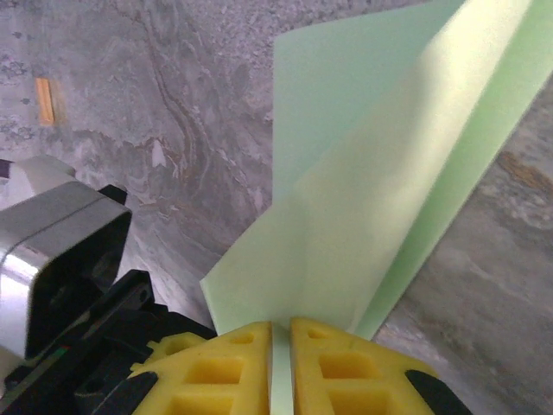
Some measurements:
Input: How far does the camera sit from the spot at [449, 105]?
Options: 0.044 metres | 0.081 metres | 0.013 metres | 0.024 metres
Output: 0.081 metres
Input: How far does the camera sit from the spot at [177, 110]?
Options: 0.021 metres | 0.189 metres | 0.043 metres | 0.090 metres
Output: 0.189 metres
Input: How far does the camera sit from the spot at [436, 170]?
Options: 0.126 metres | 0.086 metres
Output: 0.086 metres
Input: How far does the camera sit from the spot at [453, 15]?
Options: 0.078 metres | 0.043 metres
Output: 0.078 metres
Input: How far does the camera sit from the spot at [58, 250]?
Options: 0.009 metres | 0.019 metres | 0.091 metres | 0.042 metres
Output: 0.091 metres
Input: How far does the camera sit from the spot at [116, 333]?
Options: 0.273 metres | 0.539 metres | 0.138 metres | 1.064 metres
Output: 0.138 metres
